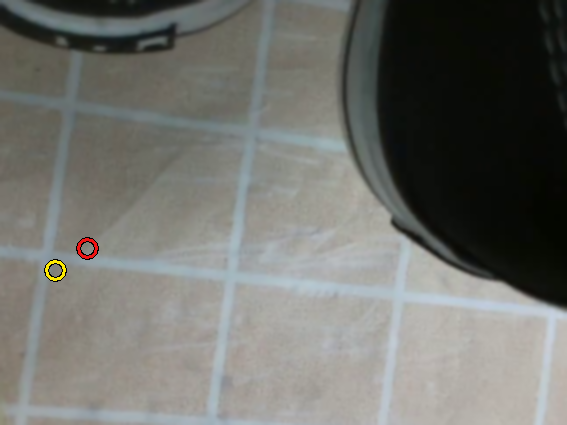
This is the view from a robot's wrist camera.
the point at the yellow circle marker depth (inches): 8.2
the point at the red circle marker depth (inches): 8.3
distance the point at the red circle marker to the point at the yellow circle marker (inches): 0.4
